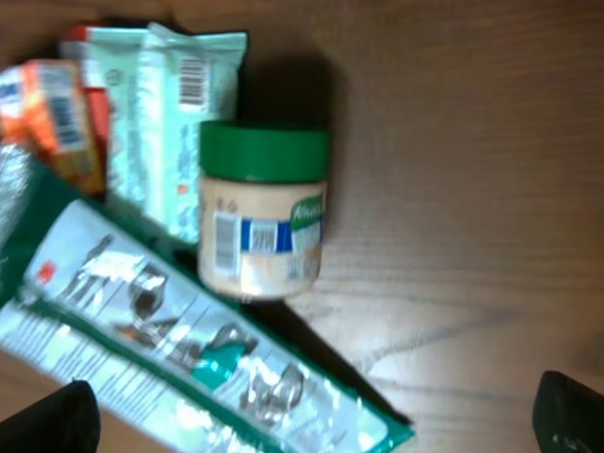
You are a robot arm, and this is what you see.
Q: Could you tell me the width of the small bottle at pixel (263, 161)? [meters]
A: around 0.060 m
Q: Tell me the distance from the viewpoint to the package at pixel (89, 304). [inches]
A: around 10.5 in
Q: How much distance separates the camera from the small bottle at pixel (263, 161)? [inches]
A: around 8.2 in
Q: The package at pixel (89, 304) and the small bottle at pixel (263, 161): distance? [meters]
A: around 0.143 m
